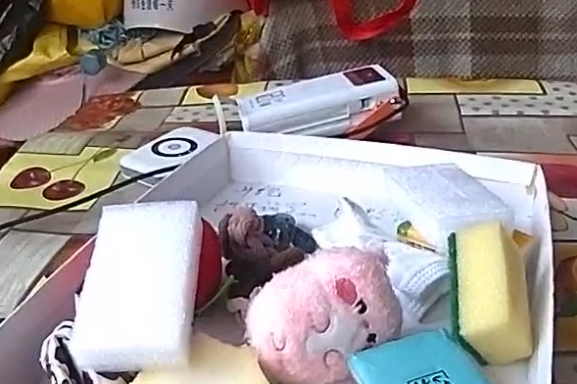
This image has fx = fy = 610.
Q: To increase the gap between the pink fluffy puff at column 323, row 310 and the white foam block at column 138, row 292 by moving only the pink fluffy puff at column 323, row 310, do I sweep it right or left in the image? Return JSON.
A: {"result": "right"}
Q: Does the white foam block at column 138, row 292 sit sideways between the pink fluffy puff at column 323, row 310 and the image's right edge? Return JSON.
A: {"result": "no"}
